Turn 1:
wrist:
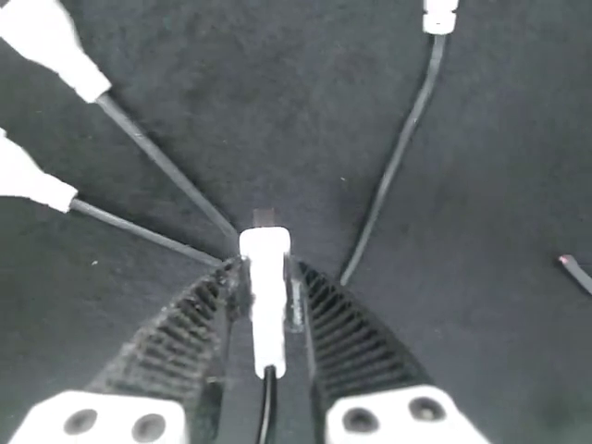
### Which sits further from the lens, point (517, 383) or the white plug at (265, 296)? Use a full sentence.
Looking at the white plug at (265, 296) and point (517, 383), the one further back is point (517, 383).

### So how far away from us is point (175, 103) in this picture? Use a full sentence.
Seen from the camera, point (175, 103) lies at a depth of 16.2 centimetres.

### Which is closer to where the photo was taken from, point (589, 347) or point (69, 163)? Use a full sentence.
From the camera's viewpoint, the closer of point (589, 347) and point (69, 163) is point (69, 163).

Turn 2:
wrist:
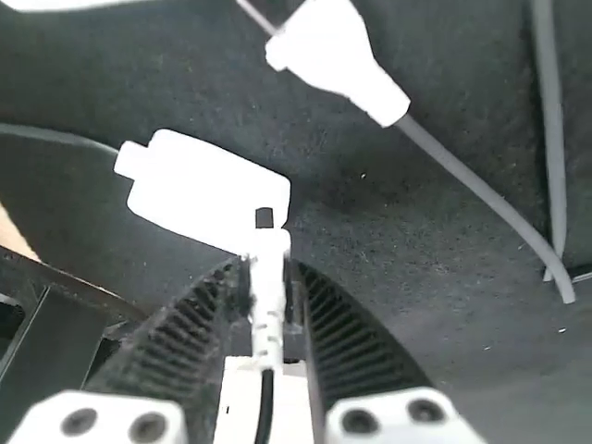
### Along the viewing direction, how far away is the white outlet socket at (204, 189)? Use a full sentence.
The depth of the white outlet socket at (204, 189) is 15.3 centimetres.

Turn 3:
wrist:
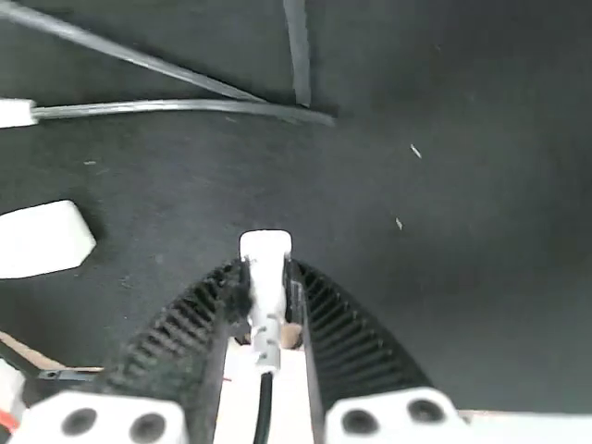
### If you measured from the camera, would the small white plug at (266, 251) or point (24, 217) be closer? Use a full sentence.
Checking the small white plug at (266, 251) against point (24, 217), the one with less depth is the small white plug at (266, 251).

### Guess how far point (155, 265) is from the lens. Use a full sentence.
From the viewpoint of this photo, point (155, 265) is 22.4 centimetres away.

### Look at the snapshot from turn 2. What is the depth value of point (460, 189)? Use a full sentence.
The photo places point (460, 189) at a depth of 14.8 centimetres.

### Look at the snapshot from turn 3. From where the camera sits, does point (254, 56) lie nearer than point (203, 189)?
yep

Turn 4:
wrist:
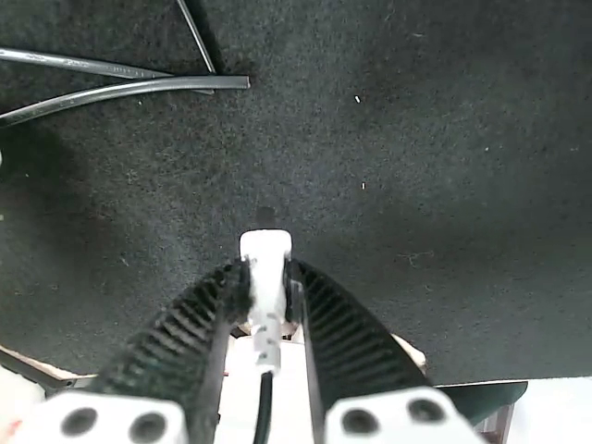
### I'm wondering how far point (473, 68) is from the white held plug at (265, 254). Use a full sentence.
Going straight from the white held plug at (265, 254) to point (473, 68) covers 9.5 centimetres.

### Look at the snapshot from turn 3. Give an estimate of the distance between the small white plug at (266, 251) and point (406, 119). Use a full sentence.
The vector from the small white plug at (266, 251) to point (406, 119) has a length of 8.5 centimetres.

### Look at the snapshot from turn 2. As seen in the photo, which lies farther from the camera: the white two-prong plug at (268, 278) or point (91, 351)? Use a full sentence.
Seen from the camera, of the white two-prong plug at (268, 278) and point (91, 351) the further one is point (91, 351).

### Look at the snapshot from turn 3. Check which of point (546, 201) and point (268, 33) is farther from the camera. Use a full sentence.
Comparing point (268, 33) and point (546, 201), the more distant object is point (546, 201).

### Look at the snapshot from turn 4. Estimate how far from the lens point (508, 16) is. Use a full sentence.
Point (508, 16) lies at roughly 13.4 centimetres from the camera.

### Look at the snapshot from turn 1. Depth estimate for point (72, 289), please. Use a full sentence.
The distance from the camera to point (72, 289) is 18.5 centimetres.

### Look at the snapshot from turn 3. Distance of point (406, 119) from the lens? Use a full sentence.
Relative to the camera, point (406, 119) sits at a depth of 17.4 centimetres.

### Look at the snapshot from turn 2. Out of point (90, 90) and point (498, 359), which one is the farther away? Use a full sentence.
Comparing point (90, 90) with point (498, 359), the object at greater depth is point (498, 359).

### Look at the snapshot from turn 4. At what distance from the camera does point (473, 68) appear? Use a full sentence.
The depth at point (473, 68) is 14.5 centimetres.

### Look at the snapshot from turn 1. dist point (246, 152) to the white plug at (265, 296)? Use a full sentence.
The 3D distance between point (246, 152) and the white plug at (265, 296) comes to 6.5 centimetres.

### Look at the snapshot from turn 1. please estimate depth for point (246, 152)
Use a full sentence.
The z-distance from the camera to point (246, 152) is 16.8 centimetres.

